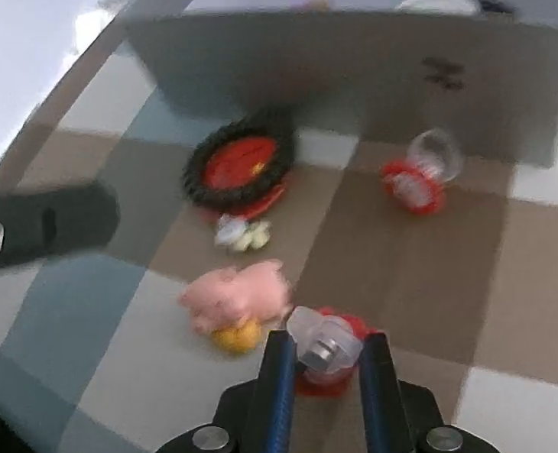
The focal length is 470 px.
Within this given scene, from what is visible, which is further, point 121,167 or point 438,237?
point 121,167

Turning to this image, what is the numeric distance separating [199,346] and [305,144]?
0.09 meters

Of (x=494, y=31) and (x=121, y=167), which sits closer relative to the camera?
(x=494, y=31)

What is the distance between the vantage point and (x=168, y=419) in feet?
0.49

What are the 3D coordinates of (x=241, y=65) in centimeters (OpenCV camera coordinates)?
(-1.5, -6.3, 17.8)

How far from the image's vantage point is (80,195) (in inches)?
4.53

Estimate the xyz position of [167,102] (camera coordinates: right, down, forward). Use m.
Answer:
(-0.056, -0.061, 0.225)

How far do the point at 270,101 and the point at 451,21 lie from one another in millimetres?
89

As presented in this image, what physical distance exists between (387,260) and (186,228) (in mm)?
83

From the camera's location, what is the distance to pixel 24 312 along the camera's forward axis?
0.645 feet

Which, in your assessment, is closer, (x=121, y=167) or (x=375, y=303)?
(x=375, y=303)

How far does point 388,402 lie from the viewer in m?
0.08

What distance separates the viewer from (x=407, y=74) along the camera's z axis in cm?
14.6

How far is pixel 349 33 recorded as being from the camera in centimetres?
14.2

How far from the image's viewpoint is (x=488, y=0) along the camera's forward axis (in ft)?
0.62

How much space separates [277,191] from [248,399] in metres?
0.10

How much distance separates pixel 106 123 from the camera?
0.25 metres
